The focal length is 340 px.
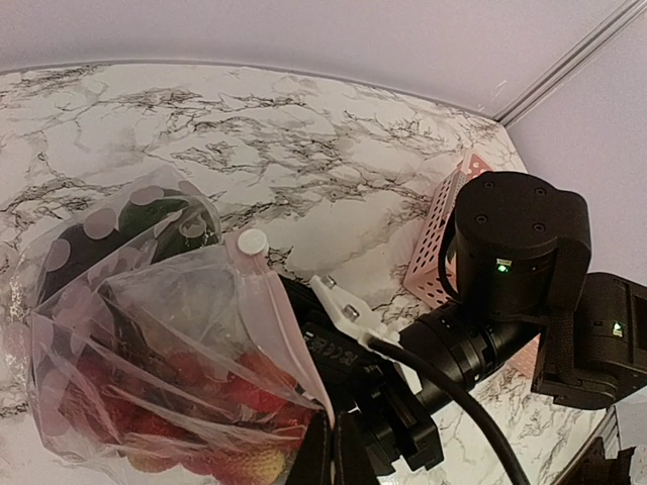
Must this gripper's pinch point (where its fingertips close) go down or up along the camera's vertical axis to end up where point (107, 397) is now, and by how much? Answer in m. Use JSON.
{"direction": "down", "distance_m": 0.041}

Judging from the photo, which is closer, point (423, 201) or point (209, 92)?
point (209, 92)

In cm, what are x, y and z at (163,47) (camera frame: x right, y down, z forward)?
(-22.9, -27.6, 37.5)

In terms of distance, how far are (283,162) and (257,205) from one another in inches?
2.74

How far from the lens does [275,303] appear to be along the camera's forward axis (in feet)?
0.42

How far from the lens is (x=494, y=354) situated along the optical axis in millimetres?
180

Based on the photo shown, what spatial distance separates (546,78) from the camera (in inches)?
23.48

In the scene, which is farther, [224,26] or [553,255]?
[224,26]

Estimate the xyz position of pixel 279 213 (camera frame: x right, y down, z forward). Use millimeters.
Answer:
(-53, -37, 355)

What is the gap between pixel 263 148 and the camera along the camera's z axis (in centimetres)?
38.0

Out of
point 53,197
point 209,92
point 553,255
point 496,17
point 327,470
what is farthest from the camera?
point 496,17

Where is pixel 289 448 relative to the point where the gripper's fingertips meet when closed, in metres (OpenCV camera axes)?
(-0.022, 0.050, 0.063)

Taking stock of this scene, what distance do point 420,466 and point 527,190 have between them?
0.16m

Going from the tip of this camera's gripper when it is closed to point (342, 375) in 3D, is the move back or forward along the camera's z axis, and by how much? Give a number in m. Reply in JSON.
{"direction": "forward", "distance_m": 0.064}

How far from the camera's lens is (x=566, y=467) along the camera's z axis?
395mm

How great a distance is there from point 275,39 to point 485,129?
474 mm

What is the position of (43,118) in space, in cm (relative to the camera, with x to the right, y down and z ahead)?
(-32.3, -14.7, 27.2)

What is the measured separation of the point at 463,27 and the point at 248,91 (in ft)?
1.23

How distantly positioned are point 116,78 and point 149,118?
8.8 centimetres

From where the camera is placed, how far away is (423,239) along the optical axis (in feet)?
1.34

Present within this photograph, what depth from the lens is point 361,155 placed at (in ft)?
1.46

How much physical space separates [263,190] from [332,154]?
11.3 cm

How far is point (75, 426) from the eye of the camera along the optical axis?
16.7cm

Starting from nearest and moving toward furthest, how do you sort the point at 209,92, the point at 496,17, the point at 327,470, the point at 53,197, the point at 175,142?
1. the point at 327,470
2. the point at 53,197
3. the point at 175,142
4. the point at 209,92
5. the point at 496,17

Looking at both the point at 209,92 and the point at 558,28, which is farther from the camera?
the point at 558,28

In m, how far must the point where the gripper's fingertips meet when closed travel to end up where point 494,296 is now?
0.11

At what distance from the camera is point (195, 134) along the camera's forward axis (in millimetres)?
349
